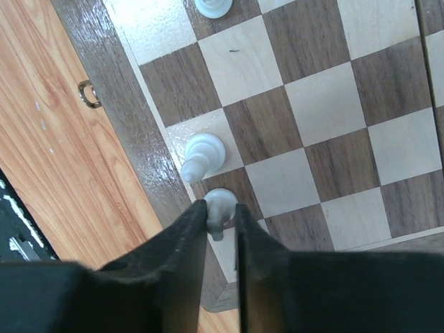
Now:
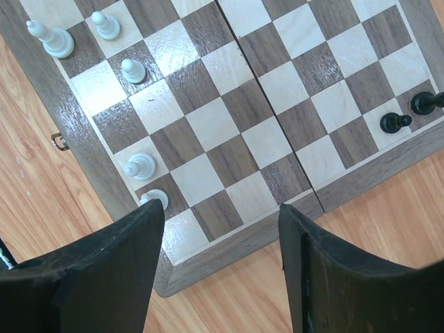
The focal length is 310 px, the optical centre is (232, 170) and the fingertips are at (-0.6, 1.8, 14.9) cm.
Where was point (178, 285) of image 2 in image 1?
[230, 304]
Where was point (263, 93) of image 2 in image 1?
[426, 65]
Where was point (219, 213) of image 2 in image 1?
[304, 233]
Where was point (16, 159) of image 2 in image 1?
[36, 104]
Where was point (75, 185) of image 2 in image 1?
[110, 150]
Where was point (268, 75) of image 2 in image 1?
out of view
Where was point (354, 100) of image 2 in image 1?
out of view
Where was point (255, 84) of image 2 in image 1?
[417, 49]
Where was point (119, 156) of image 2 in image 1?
[173, 132]
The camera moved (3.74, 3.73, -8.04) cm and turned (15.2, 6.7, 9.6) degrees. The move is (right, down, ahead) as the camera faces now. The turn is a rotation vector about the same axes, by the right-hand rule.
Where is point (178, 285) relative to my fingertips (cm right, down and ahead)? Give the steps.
In image 1: (230, 304)
Lens distortion: small
Corrected for the turn = (230, 304) rotated by (-15.2, -6.7, -9.6) degrees = (224, 419)
Shift in y = 419 - 285 = 134 px
Pixels from centre = 419 - 170 = 249 px
Depth = (focal length * move down - pixels from centre * move ahead) / shift = (310 * 3.73 - 249 * (-8.04)) / 134 = (1156.3 - (-2001.96)) / 134 = 3158.26 / 134 = 23.6 cm
Right of the camera = (x - centre x) * depth / focal length = (178 - 232) * 23.6 / 310 = -4.1 cm
Down from the camera = (y - centre y) * depth / focal length = (285 - 170) * 23.6 / 310 = 8.8 cm
Offset = (right, down, depth) - fingertips = (-4.1, 8.8, 23.6) - (-0.6, 1.8, 14.9) = (-3.5, 7.0, 8.7) cm
Between the fingers? no
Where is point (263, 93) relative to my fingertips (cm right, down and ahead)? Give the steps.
In image 1: (426, 65)
Lens distortion: small
Corrected for the turn = (426, 65) rotated by (-15.2, -6.7, -9.6) degrees = (358, 130)
Shift in x = 358 - 263 = 95 px
Pixels from centre = 358 - 232 = 126 px
Depth = (focal length * move right - pixels from centre * move ahead) / shift = (310 * 3.74 - 126 * (-8.04)) / 95 = (1159.4 - (-1013.04)) / 95 = 2172.44 / 95 = 22.9 cm
Right of the camera = (x - centre x) * depth / focal length = (263 - 232) * 22.9 / 310 = 2.3 cm
Down from the camera = (y - centre y) * depth / focal length = (93 - 170) * 22.9 / 310 = -5.7 cm
Offset = (right, down, depth) - fingertips = (2.3, -5.7, 22.9) - (-0.6, 1.8, 14.9) = (2.9, -7.5, 8.0) cm
Between the fingers? no
